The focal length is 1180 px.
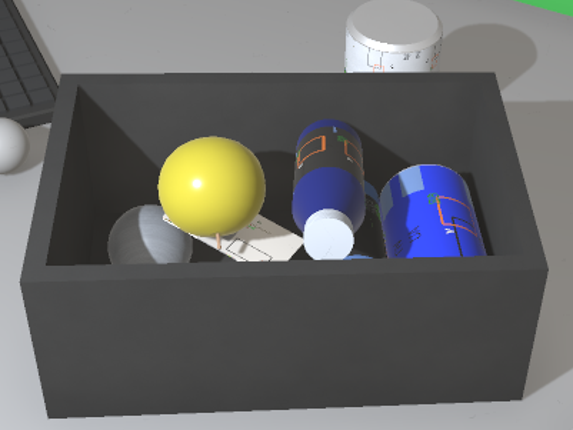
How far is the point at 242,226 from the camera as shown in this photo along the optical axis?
0.780 metres

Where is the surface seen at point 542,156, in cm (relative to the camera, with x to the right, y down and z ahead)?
(20.8, -4.8, 94.8)

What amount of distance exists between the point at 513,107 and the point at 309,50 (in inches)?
7.57

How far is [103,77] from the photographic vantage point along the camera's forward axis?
2.689ft

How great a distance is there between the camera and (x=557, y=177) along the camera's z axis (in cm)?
92.8

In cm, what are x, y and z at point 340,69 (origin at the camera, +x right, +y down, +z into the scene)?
(4.8, -12.8, 103.8)

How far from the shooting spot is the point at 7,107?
0.970m

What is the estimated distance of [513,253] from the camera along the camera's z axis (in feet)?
2.358

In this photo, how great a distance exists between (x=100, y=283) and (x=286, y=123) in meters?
0.219

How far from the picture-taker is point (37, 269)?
682 millimetres

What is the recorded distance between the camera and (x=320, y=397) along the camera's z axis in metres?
0.751

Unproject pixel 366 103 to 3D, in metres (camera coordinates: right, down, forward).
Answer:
(0.056, -0.078, 0.830)

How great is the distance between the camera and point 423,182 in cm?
81.0

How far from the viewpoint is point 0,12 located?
106.9cm

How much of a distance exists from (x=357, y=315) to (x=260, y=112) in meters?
0.196
